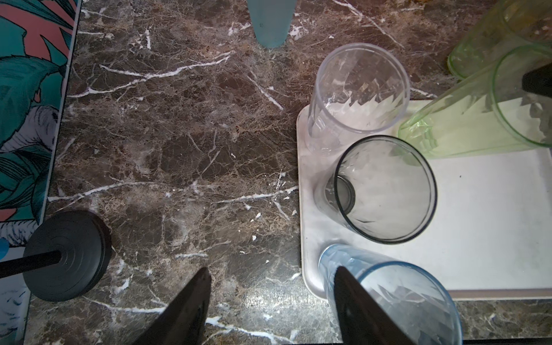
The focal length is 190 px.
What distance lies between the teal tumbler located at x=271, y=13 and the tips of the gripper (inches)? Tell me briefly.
approx 12.4 in
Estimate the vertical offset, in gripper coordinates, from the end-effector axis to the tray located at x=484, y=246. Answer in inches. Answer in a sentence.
Go 5.2 in down.
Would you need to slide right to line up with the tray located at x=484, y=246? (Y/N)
Y
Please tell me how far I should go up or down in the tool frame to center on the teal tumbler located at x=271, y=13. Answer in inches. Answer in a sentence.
The gripper should go 5.8 in up.
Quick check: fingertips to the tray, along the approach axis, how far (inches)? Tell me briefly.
5.4 in ahead.
